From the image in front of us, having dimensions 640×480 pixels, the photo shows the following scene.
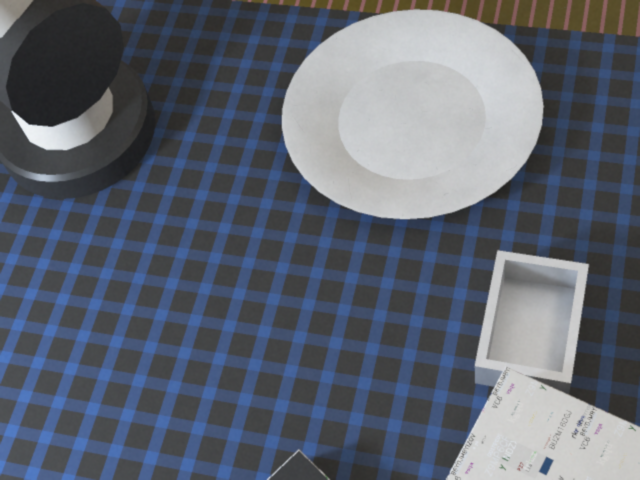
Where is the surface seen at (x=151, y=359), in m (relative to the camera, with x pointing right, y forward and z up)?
(-0.132, 0.850, -0.094)

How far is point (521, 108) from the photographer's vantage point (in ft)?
2.99

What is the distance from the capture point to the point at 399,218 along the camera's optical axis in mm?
865

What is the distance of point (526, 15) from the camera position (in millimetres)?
1997

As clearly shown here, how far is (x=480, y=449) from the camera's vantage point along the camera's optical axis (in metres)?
0.71

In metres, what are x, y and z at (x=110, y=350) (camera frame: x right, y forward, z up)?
(-0.166, 0.859, -0.088)

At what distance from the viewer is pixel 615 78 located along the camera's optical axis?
0.93 meters

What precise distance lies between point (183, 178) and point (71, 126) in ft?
0.34

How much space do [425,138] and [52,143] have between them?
1.037 feet

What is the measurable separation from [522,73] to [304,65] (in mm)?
190

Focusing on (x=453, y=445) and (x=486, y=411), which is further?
(x=453, y=445)

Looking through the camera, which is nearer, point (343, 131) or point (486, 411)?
point (486, 411)

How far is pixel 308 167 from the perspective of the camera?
0.90 meters

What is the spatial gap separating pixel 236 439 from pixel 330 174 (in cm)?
23.5

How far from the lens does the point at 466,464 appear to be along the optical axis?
70.9 centimetres

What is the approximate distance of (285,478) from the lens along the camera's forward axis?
76.1 centimetres

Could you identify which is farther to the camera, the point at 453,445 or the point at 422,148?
the point at 422,148

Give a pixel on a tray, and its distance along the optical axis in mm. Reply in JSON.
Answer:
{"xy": [532, 319], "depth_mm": 822}
